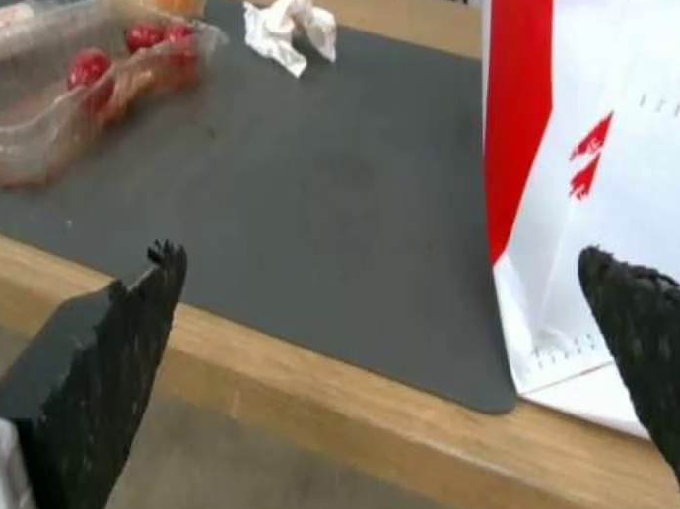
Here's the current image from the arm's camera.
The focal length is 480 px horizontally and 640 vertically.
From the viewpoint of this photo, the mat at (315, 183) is 30.3 centimeters away.
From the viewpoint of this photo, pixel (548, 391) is 19.9 centimeters away.
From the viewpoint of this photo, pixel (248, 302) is 22.6 centimeters away.
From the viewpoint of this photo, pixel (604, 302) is 11.3 centimeters away.
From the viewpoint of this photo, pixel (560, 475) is 18.5 centimeters away.
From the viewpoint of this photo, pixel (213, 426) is 113.3 centimeters away.
